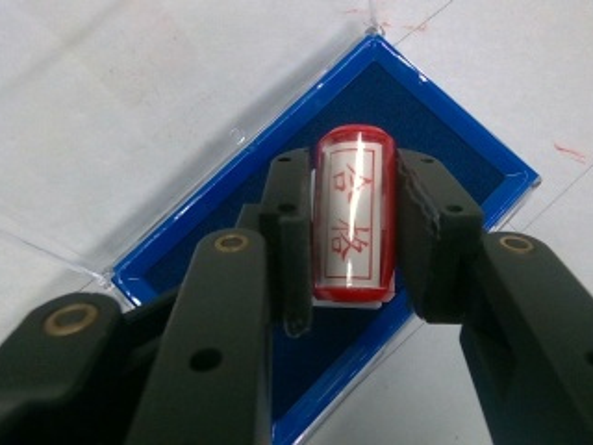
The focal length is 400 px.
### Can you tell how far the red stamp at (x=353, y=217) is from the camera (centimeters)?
~10.3 centimeters

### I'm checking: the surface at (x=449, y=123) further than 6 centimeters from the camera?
yes

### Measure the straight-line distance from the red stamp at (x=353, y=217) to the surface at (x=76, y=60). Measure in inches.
~5.7 inches

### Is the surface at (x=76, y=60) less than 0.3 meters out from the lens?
yes

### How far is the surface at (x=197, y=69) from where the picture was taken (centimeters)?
~17.2 centimeters

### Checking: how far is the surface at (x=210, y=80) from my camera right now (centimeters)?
~17.0 centimeters

